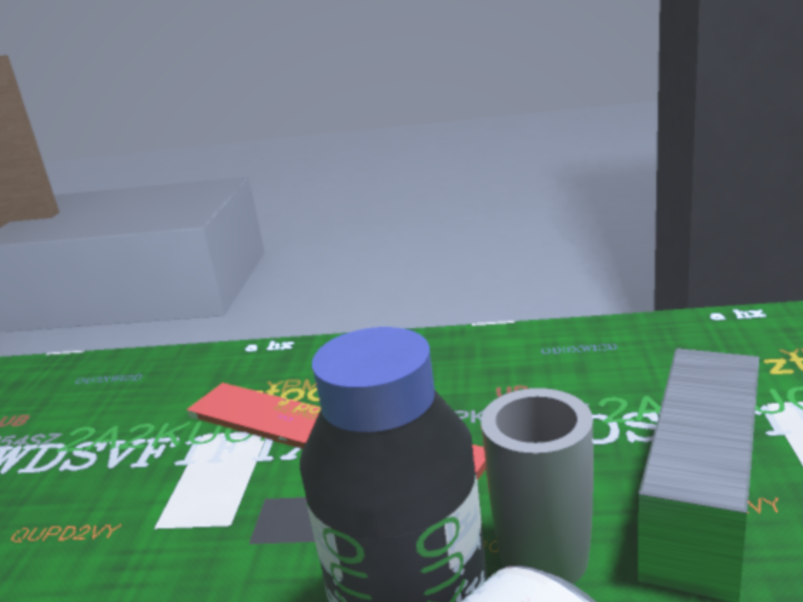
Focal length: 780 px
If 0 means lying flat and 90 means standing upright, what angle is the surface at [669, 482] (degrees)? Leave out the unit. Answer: 0
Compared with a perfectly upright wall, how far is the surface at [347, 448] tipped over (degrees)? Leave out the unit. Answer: 29
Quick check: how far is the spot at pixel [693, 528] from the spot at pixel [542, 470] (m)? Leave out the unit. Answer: 0.048
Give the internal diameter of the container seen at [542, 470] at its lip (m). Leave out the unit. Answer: 0.024
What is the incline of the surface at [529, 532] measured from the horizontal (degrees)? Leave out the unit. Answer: 88
